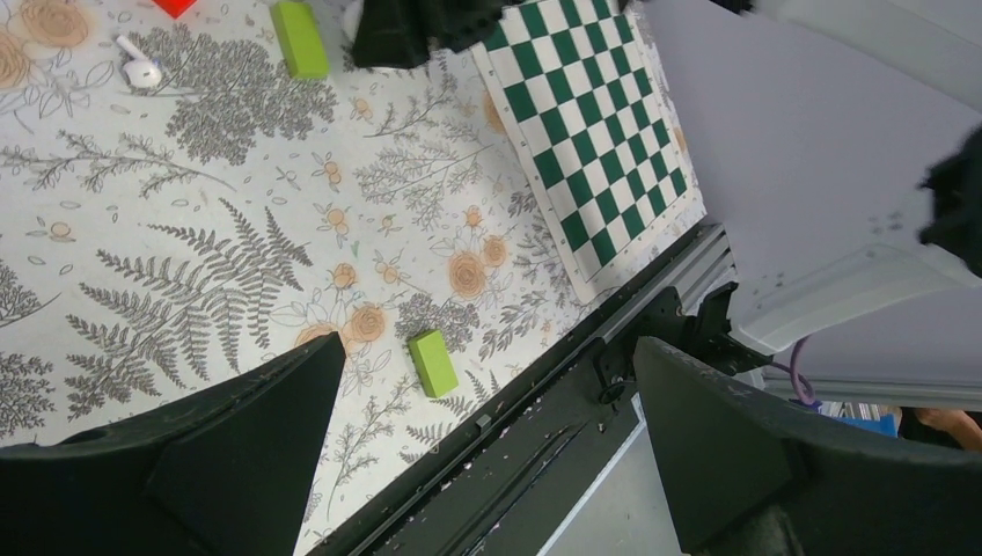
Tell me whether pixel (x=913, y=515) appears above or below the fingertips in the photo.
Below
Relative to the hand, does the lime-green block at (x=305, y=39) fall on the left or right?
Left
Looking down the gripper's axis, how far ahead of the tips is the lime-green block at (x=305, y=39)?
0.276 meters
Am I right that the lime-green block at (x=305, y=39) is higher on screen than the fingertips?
Yes
